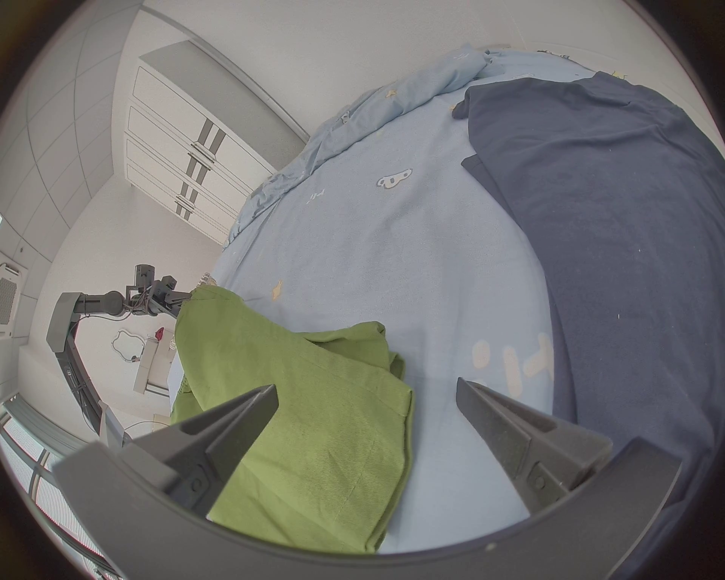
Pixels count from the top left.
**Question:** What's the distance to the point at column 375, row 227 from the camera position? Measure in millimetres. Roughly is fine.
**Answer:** 212

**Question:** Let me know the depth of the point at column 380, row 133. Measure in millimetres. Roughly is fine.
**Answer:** 401

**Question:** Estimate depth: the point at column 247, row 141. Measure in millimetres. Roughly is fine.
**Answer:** 982

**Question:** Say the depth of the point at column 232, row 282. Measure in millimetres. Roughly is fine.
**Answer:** 511

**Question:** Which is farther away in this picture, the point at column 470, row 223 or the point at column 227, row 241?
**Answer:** point at column 227, row 241

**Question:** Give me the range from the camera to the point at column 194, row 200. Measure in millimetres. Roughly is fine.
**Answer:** 1445

